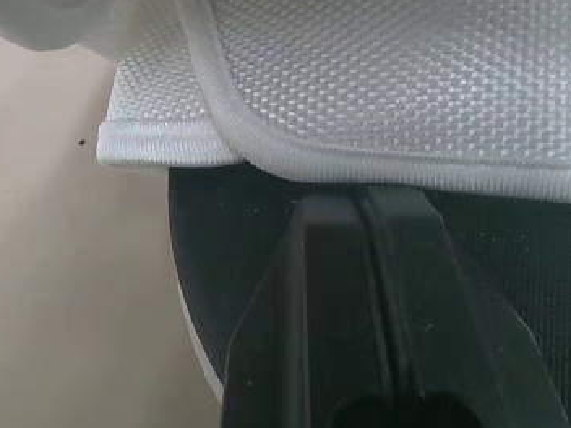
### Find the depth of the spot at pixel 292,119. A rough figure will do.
It's roughly 9 cm from the lens.

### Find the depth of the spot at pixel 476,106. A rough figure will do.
It's roughly 9 cm from the lens.

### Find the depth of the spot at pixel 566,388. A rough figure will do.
It's roughly 8 cm from the lens.

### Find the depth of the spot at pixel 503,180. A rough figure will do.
It's roughly 8 cm from the lens.

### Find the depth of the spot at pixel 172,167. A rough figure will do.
It's roughly 11 cm from the lens.

